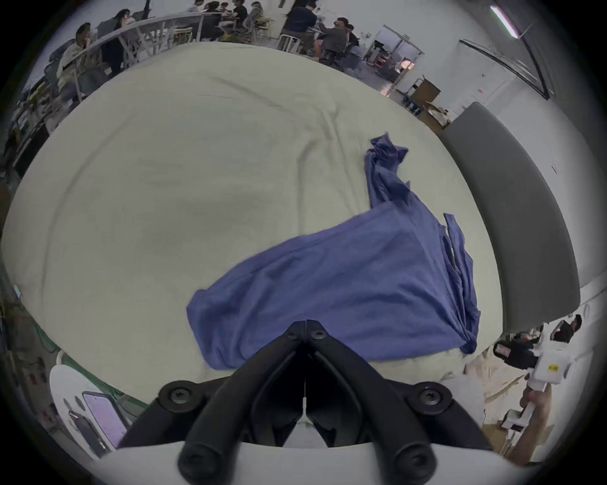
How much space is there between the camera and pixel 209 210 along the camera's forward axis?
19.7 cm

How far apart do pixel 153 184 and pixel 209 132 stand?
0.131m

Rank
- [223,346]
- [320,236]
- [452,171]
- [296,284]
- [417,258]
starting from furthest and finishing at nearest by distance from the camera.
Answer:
[452,171]
[417,258]
[320,236]
[296,284]
[223,346]

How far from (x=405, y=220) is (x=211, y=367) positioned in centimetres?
39.2

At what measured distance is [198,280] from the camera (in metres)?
0.166

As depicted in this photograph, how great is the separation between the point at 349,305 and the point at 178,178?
28.2 cm

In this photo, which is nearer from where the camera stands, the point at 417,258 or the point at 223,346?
the point at 223,346

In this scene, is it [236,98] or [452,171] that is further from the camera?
[452,171]

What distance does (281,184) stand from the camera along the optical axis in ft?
0.817

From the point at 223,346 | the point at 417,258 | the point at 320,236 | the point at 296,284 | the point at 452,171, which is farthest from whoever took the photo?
the point at 452,171

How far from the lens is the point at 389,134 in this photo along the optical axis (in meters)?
0.494

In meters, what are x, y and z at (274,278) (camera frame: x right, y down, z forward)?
(-0.032, 0.038, 0.193)

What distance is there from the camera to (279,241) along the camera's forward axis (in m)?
0.215

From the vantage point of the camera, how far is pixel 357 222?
271 mm

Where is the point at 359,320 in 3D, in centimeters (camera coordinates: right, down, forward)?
(7.2, 10.0, 21.0)

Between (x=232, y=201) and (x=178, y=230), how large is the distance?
0.251ft

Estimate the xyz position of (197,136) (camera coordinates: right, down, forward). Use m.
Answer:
(-0.176, -0.176, 0.230)

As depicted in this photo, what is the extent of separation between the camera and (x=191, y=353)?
13.6 centimetres

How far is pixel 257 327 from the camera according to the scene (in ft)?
0.545

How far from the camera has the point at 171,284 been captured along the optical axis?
0.153m

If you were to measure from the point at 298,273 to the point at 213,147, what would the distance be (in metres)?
0.229

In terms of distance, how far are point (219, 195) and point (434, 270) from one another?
408 millimetres
